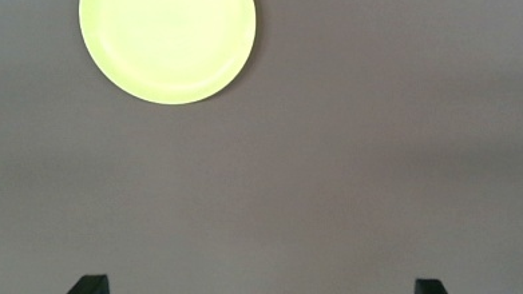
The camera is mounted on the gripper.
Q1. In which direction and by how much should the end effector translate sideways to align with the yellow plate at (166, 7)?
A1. 0.130 m left to line up with the yellow plate at (166, 7).

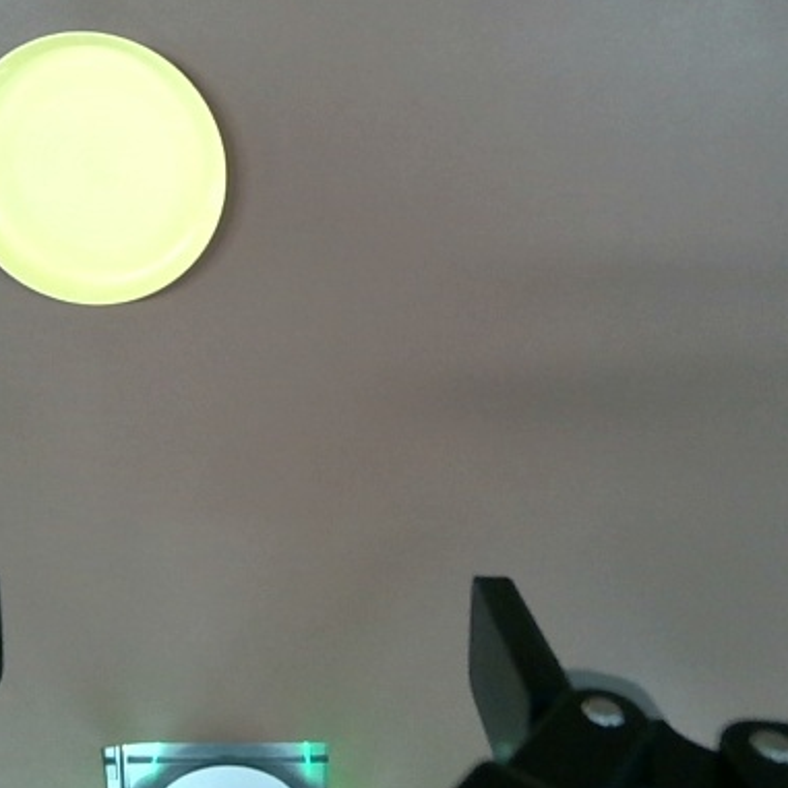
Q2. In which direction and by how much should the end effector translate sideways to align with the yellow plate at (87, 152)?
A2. 0.130 m left to line up with the yellow plate at (87, 152).

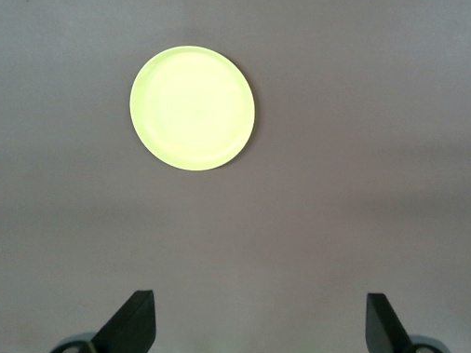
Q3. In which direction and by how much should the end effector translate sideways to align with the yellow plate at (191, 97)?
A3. 0.132 m left to line up with the yellow plate at (191, 97).

